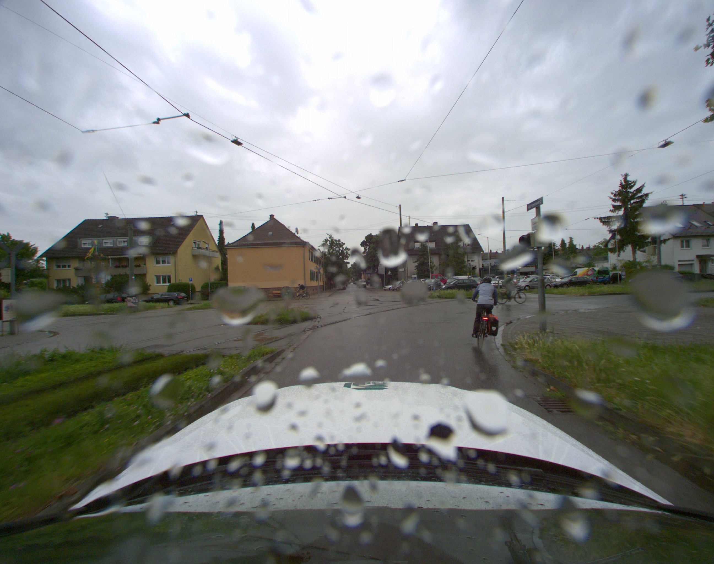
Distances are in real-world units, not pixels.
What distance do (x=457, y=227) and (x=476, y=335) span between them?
59.1 meters

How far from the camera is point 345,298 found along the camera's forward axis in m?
26.3

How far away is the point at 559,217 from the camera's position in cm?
714

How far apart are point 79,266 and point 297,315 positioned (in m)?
46.4

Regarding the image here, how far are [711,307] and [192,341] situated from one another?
1950 centimetres

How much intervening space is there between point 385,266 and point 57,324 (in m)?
40.4

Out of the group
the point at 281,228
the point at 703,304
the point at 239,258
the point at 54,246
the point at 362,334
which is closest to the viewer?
the point at 362,334

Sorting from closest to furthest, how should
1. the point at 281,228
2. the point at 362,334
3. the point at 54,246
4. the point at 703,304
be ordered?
the point at 362,334 < the point at 703,304 < the point at 281,228 < the point at 54,246

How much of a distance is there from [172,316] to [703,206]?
7203 cm

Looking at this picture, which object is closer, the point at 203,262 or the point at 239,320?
the point at 239,320

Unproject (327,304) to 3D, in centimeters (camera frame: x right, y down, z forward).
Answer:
(-246, 169, 1880)

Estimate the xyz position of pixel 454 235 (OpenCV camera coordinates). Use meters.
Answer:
(18.24, -8.76, 52.82)

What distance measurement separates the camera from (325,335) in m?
7.73

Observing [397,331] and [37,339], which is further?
[37,339]

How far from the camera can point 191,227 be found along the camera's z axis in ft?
136

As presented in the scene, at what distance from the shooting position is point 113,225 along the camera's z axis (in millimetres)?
42324

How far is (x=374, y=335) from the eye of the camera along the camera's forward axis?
772 cm

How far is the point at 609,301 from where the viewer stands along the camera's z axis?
15.3m

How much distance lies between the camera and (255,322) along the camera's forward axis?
1065cm

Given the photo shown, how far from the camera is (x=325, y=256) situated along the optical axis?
58209 mm

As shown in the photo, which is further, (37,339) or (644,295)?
(644,295)

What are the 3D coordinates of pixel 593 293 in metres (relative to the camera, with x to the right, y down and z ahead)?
(16.11, 0.89, 18.61)

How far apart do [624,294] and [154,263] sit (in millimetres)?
51402
